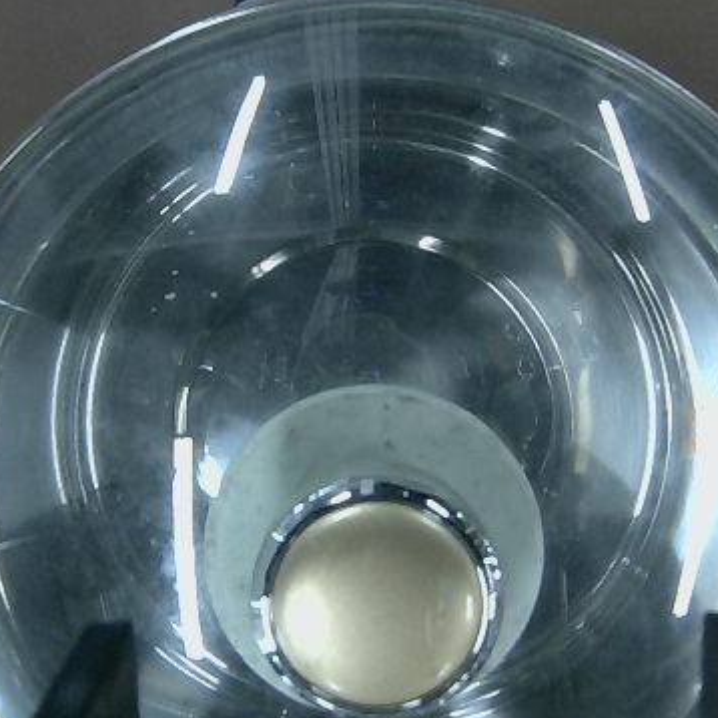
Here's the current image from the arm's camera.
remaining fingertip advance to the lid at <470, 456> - 3.0 cm
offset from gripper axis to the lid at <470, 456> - Right: 1.4 cm; up: 2.5 cm
